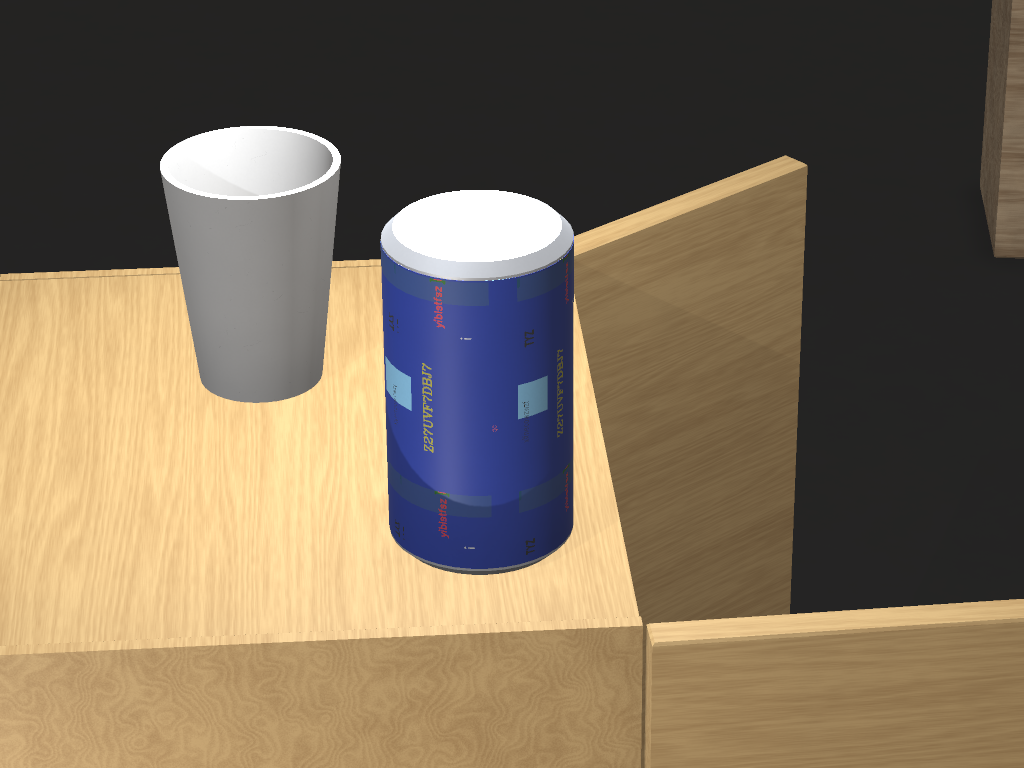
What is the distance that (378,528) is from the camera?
113.3 cm

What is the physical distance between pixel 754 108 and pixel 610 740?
3.636 meters

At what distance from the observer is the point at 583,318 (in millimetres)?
1351

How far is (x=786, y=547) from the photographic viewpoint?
1505 mm

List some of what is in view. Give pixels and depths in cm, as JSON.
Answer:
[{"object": "can", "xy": [479, 380], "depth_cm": 106.3}]

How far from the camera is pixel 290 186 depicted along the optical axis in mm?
1229

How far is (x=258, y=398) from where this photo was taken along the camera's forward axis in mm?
1217

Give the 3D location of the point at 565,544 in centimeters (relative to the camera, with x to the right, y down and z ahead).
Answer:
(1.9, 5.7, 112.2)

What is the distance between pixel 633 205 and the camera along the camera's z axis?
4378 millimetres

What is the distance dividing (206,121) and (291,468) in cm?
352.3

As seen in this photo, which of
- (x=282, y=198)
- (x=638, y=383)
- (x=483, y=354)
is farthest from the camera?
(x=638, y=383)

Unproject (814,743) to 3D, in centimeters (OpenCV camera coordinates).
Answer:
(10.5, 12.5, 109.1)

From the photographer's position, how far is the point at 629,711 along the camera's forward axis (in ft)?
3.575

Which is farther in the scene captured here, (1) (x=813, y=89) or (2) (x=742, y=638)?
(1) (x=813, y=89)

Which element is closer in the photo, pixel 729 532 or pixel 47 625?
pixel 47 625

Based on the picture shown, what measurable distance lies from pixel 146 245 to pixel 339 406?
3.099 m

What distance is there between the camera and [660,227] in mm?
1363

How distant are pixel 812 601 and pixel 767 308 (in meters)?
2.061
